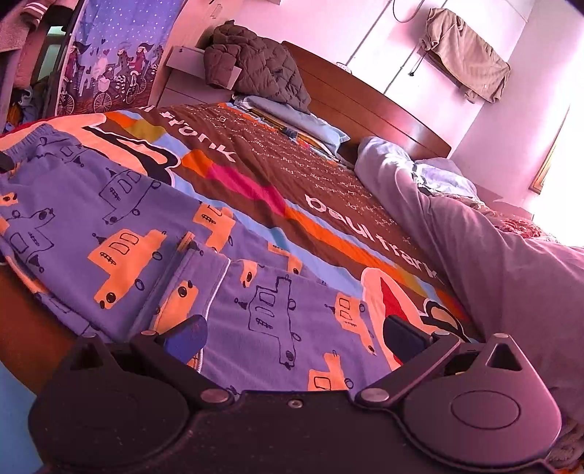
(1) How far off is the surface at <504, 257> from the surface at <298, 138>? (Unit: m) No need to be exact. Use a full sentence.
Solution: The estimated distance from the surface at <504, 257> to the surface at <298, 138> is 1.19 metres.
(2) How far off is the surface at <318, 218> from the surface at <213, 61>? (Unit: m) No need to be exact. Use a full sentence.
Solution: The estimated distance from the surface at <318, 218> to the surface at <213, 61> is 1.12 metres.
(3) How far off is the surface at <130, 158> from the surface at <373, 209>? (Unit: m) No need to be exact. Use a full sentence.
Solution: The estimated distance from the surface at <130, 158> to the surface at <373, 209> is 0.74 metres.
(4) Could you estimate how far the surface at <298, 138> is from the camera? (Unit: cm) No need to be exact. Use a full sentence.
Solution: The distance from the camera to the surface at <298, 138> is 137 centimetres.
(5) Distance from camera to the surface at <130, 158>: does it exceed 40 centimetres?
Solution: No.
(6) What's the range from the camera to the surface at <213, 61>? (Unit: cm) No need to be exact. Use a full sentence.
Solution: The camera sees the surface at <213, 61> at a depth of 106 centimetres.
